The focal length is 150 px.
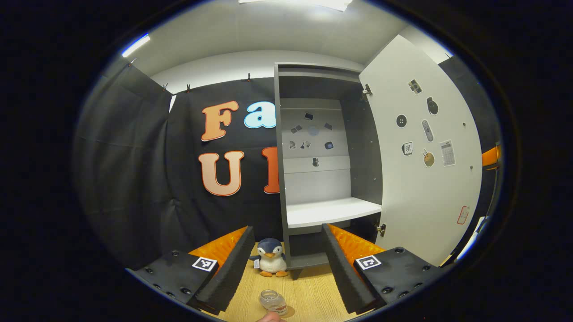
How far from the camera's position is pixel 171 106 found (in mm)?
838

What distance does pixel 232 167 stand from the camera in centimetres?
87.3

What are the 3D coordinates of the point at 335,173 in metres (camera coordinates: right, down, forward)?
(0.260, 0.068, 0.711)

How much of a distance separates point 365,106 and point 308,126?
0.33 m

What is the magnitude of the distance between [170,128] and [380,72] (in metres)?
1.31

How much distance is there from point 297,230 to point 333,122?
0.70 meters

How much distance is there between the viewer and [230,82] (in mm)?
987

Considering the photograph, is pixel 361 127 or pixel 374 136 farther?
pixel 361 127

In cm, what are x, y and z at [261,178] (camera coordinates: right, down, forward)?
(-15.1, 11.2, 87.1)

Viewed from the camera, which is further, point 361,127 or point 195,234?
point 195,234

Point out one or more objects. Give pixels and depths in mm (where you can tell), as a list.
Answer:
- penguin plush (270, 261): 453 mm
- table (309, 290)
- grey cabinet (283, 178): 399 mm
- small clear bottle (273, 301)

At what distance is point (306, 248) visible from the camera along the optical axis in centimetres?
52.5

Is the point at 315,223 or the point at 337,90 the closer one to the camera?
the point at 315,223

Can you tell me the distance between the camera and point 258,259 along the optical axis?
0.47m

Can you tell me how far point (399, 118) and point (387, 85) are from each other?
5.65 inches

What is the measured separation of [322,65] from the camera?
459 millimetres

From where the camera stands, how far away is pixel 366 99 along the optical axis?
48.2 centimetres

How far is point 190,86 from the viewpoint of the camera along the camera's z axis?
93.4 cm
